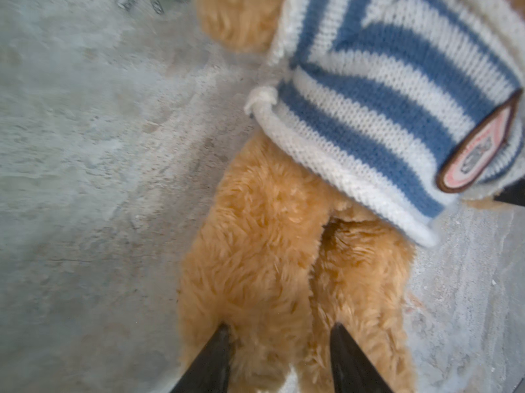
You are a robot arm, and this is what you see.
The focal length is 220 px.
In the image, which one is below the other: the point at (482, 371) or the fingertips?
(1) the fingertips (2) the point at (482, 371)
(2) the point at (482, 371)
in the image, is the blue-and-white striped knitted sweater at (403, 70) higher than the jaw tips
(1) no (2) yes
(2) yes
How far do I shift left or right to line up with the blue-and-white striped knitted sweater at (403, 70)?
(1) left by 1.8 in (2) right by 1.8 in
(2) right by 1.8 in
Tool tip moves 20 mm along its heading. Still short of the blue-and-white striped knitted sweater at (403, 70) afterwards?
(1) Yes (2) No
(1) Yes
